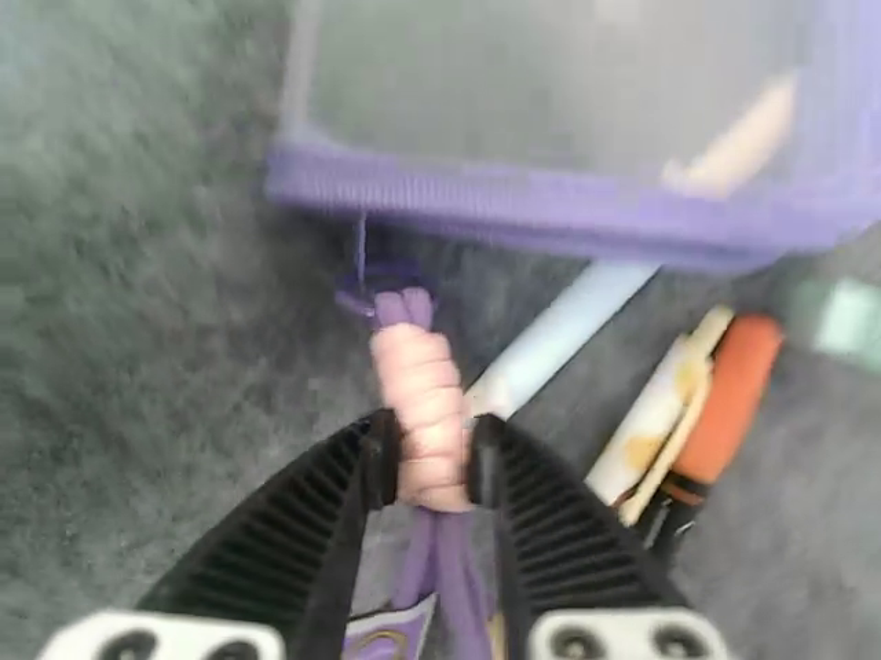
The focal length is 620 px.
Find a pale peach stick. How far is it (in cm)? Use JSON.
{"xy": [730, 138], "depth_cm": 15.3}
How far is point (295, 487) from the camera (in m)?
0.10
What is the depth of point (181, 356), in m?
0.14
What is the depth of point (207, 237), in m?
0.14
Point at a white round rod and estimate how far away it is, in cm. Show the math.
Location: (551, 345)
Endpoints: (539, 313), (577, 351)
Size in pixels = sqrt((577 - 539)^2 + (351 - 313)^2) = 54 px
Real size: about 1.2 cm
Distance from the camera = focal length * real size / size in pixels = 620 * 1.2 / 54 = 13.8 cm
